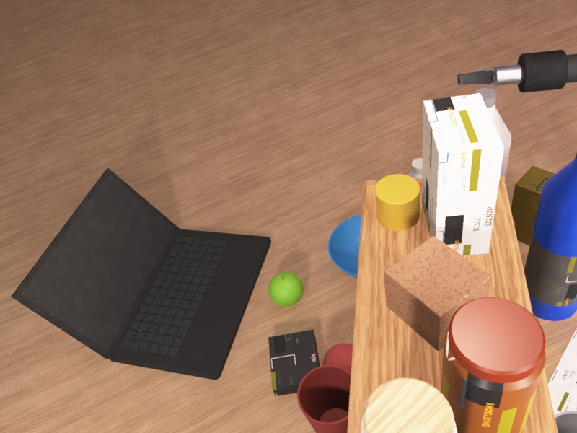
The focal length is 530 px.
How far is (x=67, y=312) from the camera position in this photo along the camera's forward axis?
2.907 ft

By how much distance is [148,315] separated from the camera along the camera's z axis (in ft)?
3.164

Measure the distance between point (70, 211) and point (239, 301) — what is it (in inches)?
21.06

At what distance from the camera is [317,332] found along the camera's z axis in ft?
2.934

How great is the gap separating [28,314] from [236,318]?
0.428m

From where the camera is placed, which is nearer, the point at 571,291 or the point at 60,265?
the point at 571,291

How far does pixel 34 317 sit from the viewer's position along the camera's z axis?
102.3 cm

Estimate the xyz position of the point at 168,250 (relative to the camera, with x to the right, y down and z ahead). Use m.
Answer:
(-0.244, 0.068, 1.077)

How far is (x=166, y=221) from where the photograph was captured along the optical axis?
1.098m

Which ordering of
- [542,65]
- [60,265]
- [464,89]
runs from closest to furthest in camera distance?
[542,65] → [60,265] → [464,89]

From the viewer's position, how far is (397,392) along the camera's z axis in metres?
0.374

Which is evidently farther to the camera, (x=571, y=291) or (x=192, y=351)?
(x=192, y=351)

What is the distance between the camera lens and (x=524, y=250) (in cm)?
94.3

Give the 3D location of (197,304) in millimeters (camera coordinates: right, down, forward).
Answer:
(-166, 159, 964)

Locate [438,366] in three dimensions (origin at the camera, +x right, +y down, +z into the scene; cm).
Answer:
(14.7, 14.7, 51.7)

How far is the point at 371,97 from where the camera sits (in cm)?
136.8

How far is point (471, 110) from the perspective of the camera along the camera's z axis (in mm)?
544

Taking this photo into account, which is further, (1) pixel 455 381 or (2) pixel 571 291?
(2) pixel 571 291

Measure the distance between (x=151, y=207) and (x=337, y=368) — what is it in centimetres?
54.4

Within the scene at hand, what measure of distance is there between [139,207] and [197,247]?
0.457 feet

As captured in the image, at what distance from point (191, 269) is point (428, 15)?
1127 mm

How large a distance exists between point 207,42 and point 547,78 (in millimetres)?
1193

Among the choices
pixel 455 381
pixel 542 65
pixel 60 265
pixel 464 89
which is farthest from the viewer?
pixel 464 89
